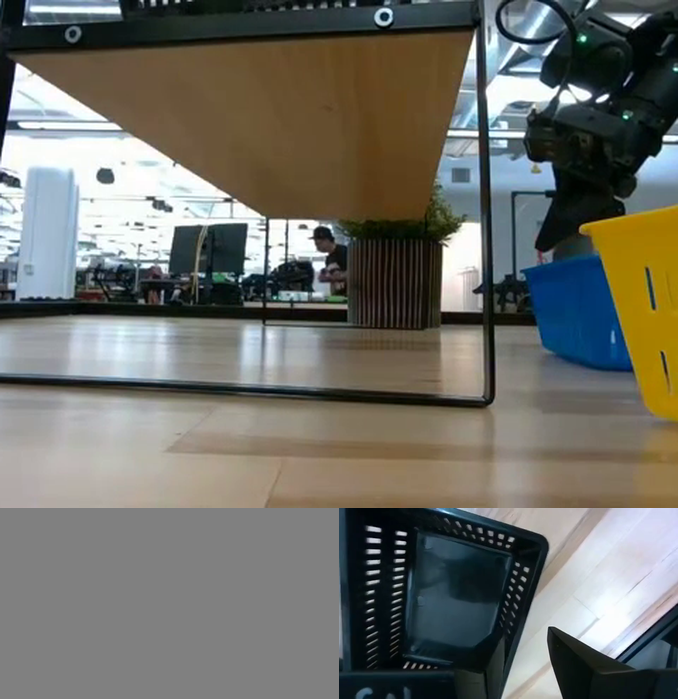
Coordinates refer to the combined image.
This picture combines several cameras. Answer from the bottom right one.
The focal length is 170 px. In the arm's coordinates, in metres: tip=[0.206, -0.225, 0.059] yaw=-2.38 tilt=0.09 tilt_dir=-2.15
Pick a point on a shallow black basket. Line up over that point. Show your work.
Shallow black basket: at (445, 598)
Where the gripper would land: (524, 629)
Error right in the image: about -0.066 m
Error up in the image: about 0.008 m
Image right, in the arm's axes = (cos(yaw), sin(yaw)) = (cos(-2.38), sin(-2.38)) = (-0.724, -0.690)
Image up, in the arm's axes = (-sin(yaw), cos(yaw)) = (0.690, -0.724)
Move = error right * image right + error up * image up = -0.066 * (-0.724, -0.690) + 0.008 * (0.690, -0.724) = (0.053, 0.040) m
New position = tip + move = (0.206, -0.225) + (0.053, 0.040) = (0.259, -0.185) m
Distance to move = sqrt(0.053^2 + 0.040^2) = 0.066 m
Lined up before moving (within 0.02 m)? 0.066 >= 0.02, so no
